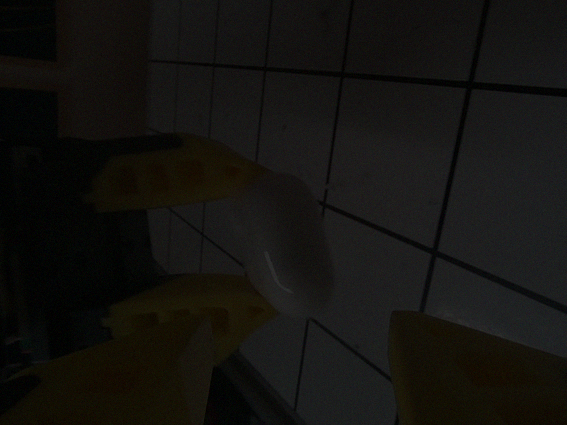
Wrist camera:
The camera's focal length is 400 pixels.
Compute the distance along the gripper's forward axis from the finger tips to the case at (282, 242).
Approx. 41 mm.
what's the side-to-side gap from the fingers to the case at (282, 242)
Something like 5 mm left.
